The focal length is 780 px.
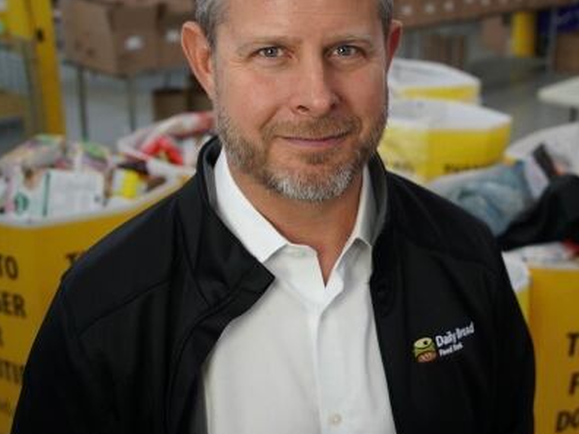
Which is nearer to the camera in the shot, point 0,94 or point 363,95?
point 363,95

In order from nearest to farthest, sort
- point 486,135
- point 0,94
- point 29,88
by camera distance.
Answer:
point 486,135
point 29,88
point 0,94

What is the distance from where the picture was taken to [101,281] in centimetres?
121

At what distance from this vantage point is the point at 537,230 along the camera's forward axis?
227cm

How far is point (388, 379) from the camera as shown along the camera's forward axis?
4.08ft

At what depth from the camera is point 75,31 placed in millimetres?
6037

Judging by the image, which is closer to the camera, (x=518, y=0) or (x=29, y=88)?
(x=29, y=88)

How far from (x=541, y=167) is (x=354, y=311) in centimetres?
146

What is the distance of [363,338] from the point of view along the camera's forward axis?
127 cm

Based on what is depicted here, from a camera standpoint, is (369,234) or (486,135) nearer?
(369,234)

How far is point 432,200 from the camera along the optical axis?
1446 mm

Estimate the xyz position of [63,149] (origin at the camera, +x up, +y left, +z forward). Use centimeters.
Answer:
(25, 83, 300)

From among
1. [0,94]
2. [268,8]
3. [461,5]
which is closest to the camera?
[268,8]

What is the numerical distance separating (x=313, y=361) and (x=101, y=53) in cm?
493

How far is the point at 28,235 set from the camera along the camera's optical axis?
2.37m

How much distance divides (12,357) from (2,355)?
0.13 feet

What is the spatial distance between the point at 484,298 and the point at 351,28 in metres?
0.54

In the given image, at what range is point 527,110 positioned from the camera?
770cm

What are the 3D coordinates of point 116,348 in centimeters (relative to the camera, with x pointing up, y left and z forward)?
(-19, 25, 118)

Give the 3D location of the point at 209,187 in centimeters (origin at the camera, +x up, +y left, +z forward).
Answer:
(5, 13, 130)

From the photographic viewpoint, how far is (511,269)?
2.01 m

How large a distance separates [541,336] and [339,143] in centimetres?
122

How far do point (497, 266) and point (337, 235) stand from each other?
0.32m
